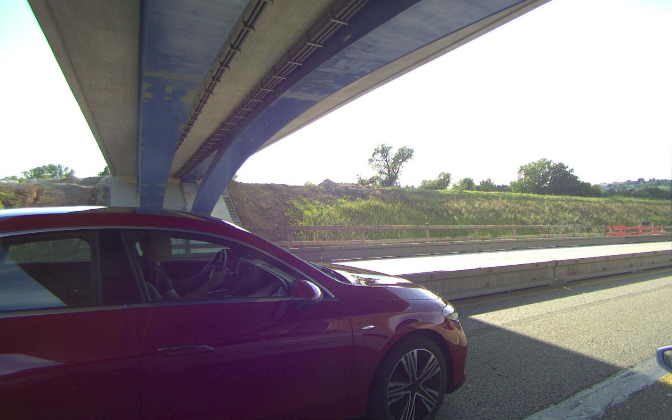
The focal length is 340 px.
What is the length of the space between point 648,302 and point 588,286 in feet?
4.19

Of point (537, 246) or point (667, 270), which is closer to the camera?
point (667, 270)

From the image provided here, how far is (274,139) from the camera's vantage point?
90.7 feet

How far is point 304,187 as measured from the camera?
2175 inches

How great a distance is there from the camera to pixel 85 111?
60.5 feet

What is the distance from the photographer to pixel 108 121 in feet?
67.7

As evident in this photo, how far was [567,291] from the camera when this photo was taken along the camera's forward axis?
6650 millimetres

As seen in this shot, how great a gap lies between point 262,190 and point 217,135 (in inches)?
1075

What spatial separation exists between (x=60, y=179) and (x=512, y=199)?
83767mm

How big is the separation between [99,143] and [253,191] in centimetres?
2383

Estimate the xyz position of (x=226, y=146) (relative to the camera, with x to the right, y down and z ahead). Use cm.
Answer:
(-756, -427, 2322)

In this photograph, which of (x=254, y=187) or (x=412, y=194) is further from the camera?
(x=412, y=194)

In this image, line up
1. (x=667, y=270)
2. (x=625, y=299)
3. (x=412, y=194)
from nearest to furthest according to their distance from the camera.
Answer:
(x=625, y=299) → (x=667, y=270) → (x=412, y=194)

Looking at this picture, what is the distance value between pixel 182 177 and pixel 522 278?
47.0 m

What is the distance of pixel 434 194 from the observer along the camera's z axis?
68160 mm

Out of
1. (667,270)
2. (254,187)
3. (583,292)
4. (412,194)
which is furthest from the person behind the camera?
(412,194)

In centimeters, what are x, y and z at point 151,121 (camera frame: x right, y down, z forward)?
(-968, -452, 1785)

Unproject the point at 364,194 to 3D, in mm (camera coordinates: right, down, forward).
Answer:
(4371, -3000, 59153)

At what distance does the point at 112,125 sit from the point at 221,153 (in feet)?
21.8

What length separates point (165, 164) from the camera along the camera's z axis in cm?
2572

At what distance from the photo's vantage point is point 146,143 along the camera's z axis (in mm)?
21103

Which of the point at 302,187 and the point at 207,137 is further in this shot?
the point at 302,187

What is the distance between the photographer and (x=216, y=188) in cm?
3325
